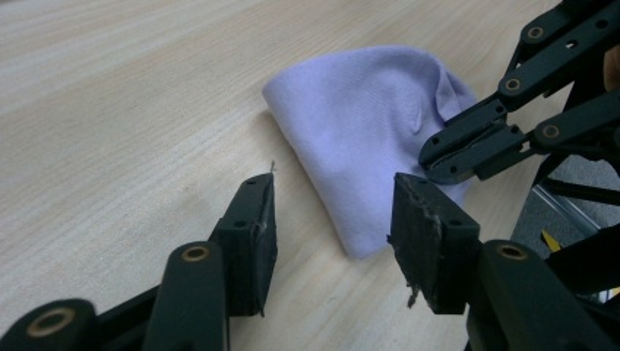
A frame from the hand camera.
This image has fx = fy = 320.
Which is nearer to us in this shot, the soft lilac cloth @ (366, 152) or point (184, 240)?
Point (184, 240).

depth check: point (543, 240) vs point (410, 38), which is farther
Point (543, 240).

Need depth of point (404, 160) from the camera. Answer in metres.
Approx. 0.149m.

